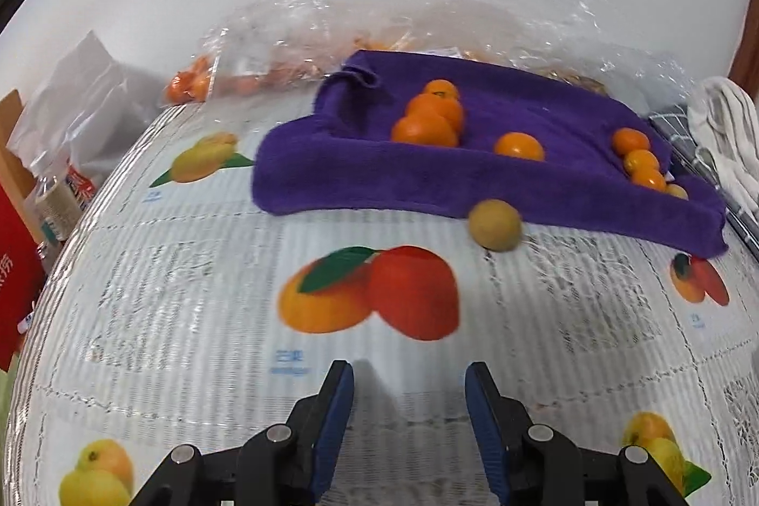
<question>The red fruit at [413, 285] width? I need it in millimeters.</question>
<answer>roughly 42 millimeters</answer>
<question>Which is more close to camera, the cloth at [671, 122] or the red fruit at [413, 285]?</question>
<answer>That's the red fruit.</answer>
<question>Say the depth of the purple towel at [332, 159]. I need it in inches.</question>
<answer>6.3 inches, roughly.</answer>
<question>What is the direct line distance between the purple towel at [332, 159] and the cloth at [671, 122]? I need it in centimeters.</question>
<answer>Straight line: 45.3 centimeters.</answer>
